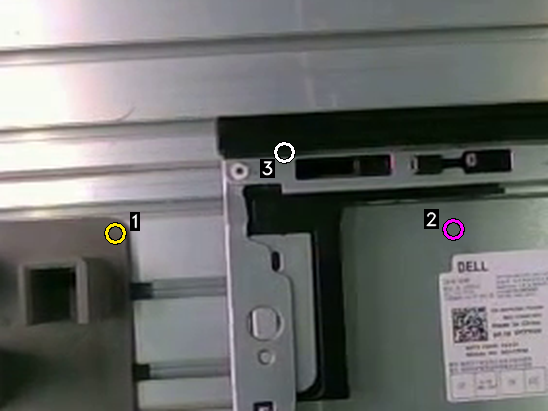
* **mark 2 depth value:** 22.0 cm
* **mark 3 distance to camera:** 21.3 cm
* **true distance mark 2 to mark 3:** 5.4 cm
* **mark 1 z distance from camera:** 37.8 cm
